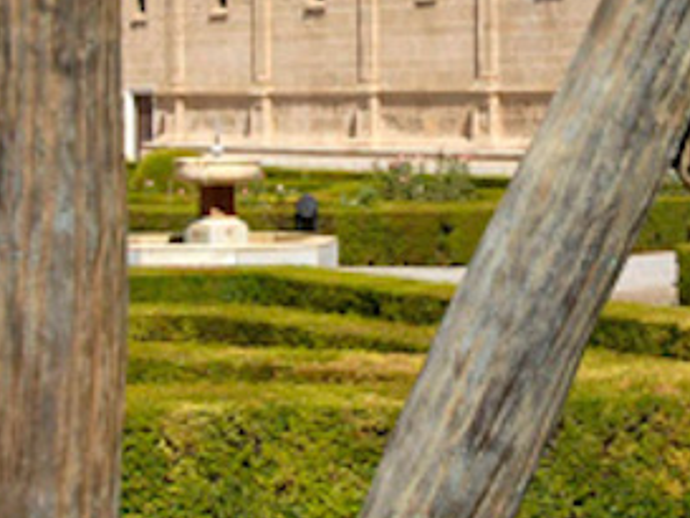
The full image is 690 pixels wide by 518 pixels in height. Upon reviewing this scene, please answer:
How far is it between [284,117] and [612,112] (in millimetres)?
31764

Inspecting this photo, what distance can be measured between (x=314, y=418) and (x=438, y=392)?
2344mm

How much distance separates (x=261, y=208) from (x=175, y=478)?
1294 cm

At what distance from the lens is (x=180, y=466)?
637cm

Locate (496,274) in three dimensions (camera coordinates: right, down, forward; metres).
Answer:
(0.37, 0.04, 4.09)

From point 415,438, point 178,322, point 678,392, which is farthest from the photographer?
point 178,322

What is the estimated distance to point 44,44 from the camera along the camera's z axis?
4.54 meters

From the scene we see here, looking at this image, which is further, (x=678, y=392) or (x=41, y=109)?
(x=678, y=392)

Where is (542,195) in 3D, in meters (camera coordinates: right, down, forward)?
(0.48, -0.15, 4.08)

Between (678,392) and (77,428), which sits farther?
(678,392)

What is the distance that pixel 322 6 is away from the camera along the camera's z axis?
3458 centimetres

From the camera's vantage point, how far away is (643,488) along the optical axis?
6.35 metres

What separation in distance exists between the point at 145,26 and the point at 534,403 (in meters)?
36.6

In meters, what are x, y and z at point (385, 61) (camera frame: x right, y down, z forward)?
(0.79, -3.84, 33.12)

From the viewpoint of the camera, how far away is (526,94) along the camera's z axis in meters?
30.0

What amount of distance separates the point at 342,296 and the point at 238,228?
543 centimetres

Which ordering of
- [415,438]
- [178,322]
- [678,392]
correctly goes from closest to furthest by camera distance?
[415,438]
[678,392]
[178,322]

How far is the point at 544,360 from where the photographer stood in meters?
4.09

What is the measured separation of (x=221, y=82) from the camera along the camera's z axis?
3744cm

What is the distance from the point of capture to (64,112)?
4.55 metres

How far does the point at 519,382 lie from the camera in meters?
4.08

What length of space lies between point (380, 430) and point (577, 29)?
22984 mm
